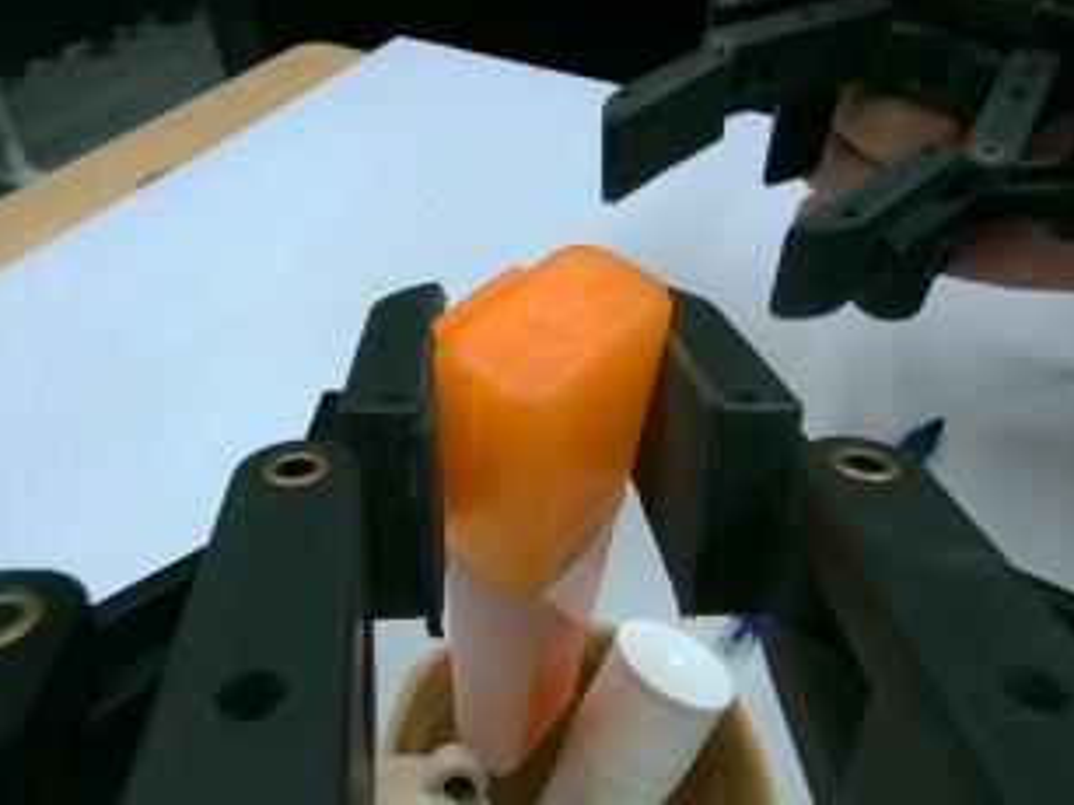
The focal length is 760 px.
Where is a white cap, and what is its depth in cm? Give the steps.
Location: (659, 694)
Endpoints: (585, 703), (695, 758)
Apparent size = sqrt((695 - 585)^2 + (758 - 703)^2) = 123 px
Real size: about 2.3 cm
Depth = focal length * real size / apparent size = 760 * 2.3 / 123 = 14.2 cm
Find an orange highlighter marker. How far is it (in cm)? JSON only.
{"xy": [550, 341], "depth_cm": 8.7}
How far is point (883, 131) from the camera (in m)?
0.21
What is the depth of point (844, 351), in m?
0.35
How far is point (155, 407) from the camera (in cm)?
32.1
